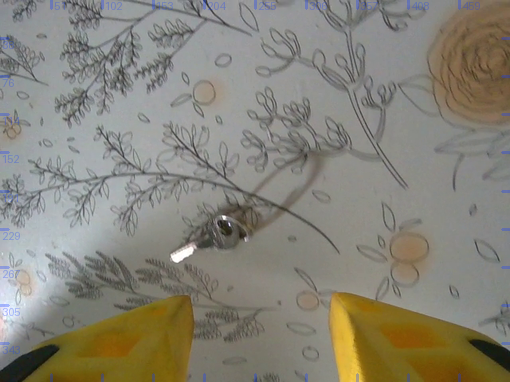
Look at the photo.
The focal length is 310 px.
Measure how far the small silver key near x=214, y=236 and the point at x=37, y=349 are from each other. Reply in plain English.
Roughly 7.0 cm in a straight line.
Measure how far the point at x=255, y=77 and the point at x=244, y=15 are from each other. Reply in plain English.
Somewhere around 2.2 cm.
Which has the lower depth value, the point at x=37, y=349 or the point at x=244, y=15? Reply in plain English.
The point at x=37, y=349 sits closer.
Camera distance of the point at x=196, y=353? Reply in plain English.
Its depth is about 13.7 cm.
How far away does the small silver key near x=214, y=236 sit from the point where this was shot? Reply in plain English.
About 12.6 cm from the camera.
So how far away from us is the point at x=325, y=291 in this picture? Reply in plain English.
Looks like 11.9 cm.
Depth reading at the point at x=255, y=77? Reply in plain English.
The point at x=255, y=77 sits about 11.3 cm away.
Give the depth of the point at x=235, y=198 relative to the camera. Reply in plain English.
Somewhere near 12.2 cm.
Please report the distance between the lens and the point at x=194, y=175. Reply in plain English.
Somewhere near 12.4 cm.
